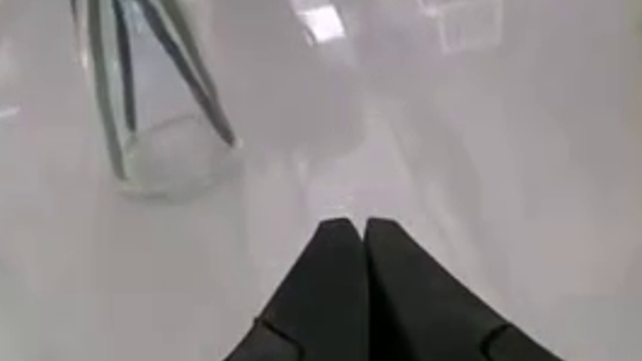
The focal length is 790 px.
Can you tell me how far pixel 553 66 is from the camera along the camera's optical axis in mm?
353

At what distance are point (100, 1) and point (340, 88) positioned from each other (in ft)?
0.41

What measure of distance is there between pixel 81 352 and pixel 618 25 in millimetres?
280

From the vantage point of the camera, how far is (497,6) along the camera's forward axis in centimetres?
40.1

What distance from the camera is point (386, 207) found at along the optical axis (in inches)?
11.75

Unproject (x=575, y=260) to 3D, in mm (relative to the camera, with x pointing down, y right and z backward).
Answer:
(26, 84, -266)

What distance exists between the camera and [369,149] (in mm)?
325

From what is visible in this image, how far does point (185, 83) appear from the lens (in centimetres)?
30.8

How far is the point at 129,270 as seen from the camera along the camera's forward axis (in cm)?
29.1

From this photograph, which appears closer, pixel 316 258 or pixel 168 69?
pixel 316 258

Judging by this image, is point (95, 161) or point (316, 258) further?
point (95, 161)

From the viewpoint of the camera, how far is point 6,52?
0.44 metres

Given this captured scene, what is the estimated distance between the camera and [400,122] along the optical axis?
0.34 m

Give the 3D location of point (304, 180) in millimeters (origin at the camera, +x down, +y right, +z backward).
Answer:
(0, -7, -316)

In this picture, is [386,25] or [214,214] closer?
[214,214]

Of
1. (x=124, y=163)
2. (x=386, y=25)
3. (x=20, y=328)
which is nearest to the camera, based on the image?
(x=20, y=328)

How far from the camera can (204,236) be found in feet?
0.98

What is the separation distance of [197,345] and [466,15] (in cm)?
22.8

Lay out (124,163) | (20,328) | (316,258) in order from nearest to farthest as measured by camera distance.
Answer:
(316,258), (20,328), (124,163)

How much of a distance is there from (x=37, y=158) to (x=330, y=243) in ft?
0.95

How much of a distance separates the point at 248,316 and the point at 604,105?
0.17 m

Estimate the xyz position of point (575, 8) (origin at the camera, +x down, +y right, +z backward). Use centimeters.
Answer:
(-8.6, 12.6, -38.8)

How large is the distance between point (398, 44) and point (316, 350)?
0.33 metres
